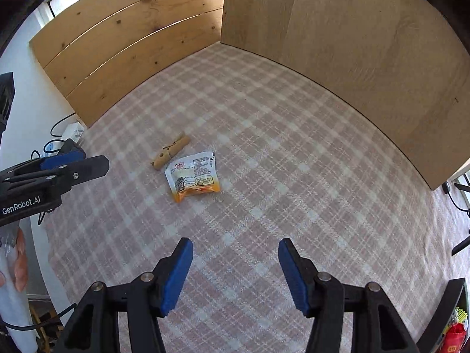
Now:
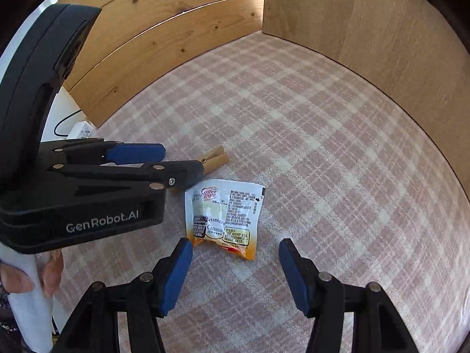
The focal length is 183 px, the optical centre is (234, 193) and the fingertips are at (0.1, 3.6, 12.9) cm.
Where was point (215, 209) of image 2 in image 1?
[186, 172]
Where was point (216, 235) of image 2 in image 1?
[191, 184]
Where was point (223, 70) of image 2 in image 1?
[186, 78]
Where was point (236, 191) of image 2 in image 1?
[196, 159]
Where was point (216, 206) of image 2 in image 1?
[187, 170]
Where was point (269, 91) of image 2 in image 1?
[219, 92]
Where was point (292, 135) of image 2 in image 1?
[232, 120]
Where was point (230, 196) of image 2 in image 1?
[193, 163]
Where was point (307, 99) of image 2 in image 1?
[246, 94]
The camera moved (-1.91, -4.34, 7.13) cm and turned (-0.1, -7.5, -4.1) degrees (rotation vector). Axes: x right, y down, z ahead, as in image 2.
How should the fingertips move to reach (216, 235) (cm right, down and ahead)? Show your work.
In image 1: (191, 184)
Lens distortion: small
With the camera's turn undone = (191, 184) rotated by (0.1, 7.5, 4.1) degrees = (216, 182)
Shift in y = 182 - 235 = -53 px
Pixels from centre = 182 - 193 = -11 px
Depth = (focal length * move down - pixels from centre * move ahead) / shift = (183 * (-4.34) - (-11) * 7.13) / (-53) = (-794.22 - (-78.43)) / (-53) = -715.79 / (-53) = 13.5 cm
Right of the camera = (x - centre x) * depth / focal length = (216 - 234) * 13.5 / 183 = -1.3 cm
Down from the camera = (y - centre y) * depth / focal length = (235 - 193) * 13.5 / 183 = 3.1 cm
Offset = (right, down, depth) - fingertips = (-1.3, 3.1, 13.5) - (0.1, 3.6, 12.9) = (-1.4, -0.5, 0.6) cm
Between the fingers? maybe
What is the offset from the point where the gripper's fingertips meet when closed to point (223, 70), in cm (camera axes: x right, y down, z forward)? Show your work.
In image 1: (186, 78)
Lens distortion: too large to triangulate
Depth by eye: about 21.0 cm
Right of the camera: about -1.6 cm
Down from the camera: about -16.9 cm
Offset = (right, down, depth) - fingertips = (-1.6, -16.9, 21.0) - (0.1, 3.6, 12.9) = (-1.7, -20.5, 8.1) cm
Between the fingers? no
